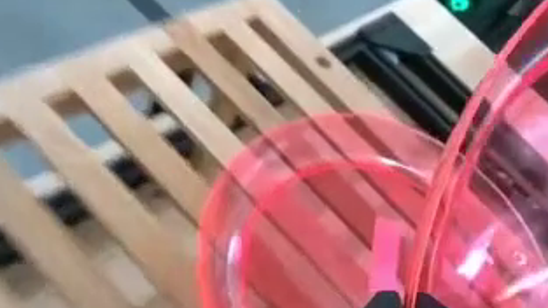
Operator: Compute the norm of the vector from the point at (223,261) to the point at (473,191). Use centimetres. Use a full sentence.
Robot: Measured point to point, the point at (223,261) and the point at (473,191) are 10.9 centimeters apart.
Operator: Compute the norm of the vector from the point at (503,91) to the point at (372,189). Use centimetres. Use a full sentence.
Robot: Measured point to point, the point at (503,91) and the point at (372,189) are 12.7 centimeters apart.
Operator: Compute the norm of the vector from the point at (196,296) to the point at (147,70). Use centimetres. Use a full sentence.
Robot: Measured point to point, the point at (196,296) and the point at (147,70) are 11.0 centimeters apart.
